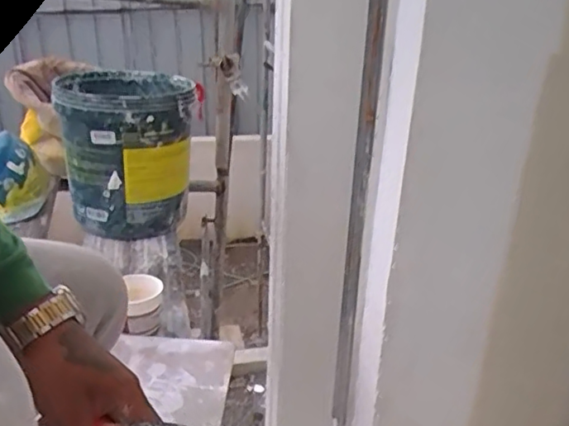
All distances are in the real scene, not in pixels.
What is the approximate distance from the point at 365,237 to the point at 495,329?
511 millimetres

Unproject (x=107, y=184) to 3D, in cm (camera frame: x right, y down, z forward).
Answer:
(-37.8, -6.1, 127.7)

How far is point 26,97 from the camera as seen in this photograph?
151.0 centimetres

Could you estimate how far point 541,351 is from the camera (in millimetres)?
1397

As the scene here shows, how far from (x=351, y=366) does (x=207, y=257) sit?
0.985 meters

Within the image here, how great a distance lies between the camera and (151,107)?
1.215m

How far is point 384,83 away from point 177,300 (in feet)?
1.828

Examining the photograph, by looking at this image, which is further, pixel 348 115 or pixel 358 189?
pixel 348 115

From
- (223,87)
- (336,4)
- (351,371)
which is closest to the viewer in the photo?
(351,371)

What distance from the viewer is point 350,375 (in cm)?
109.1

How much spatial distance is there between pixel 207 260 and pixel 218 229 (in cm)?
11.3

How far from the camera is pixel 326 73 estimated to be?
1.517m

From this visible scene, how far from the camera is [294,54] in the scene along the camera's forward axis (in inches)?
61.63

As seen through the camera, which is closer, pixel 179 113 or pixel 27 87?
pixel 179 113

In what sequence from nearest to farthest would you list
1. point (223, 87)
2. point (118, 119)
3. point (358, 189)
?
1. point (358, 189)
2. point (118, 119)
3. point (223, 87)

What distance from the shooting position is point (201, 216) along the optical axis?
1.967 m

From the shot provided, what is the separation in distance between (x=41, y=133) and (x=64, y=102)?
0.443 m

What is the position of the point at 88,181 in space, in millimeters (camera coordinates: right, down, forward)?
(-421, -69, 1284)

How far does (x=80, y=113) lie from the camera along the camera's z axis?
3.968 feet

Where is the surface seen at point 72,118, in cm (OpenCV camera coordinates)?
(-43.6, -19.5, 122.7)

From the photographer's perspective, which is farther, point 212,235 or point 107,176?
point 212,235

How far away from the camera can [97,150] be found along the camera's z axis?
1.246 metres

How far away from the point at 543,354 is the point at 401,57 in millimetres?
924
